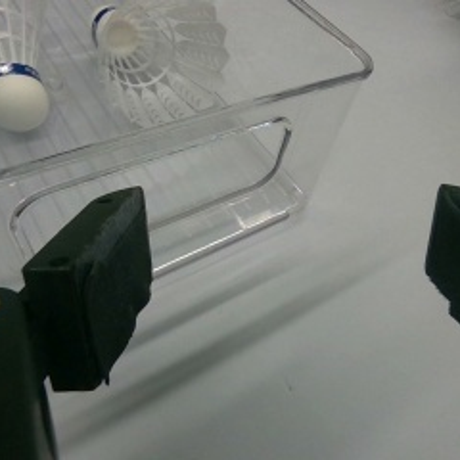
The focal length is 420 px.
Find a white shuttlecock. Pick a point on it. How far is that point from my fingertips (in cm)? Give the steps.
Where the fingertips would meet: at (279, 212), depth ≈ 10.8 cm
White shuttlecock: at (163, 56), depth ≈ 22.3 cm
Forward = object depth - fingertip depth = 22.3 - 10.8 = 11.5 cm
Right of the fingertips ≈ -5.7 cm
Down from the fingertips ≈ -8.9 cm
Total distance = √(forward² + right² + down²) = √(11.5² + (-5.7)² + (-8.9)²) = 15.6 cm
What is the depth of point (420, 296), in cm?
18.5
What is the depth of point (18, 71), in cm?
17.7
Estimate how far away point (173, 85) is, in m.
0.224
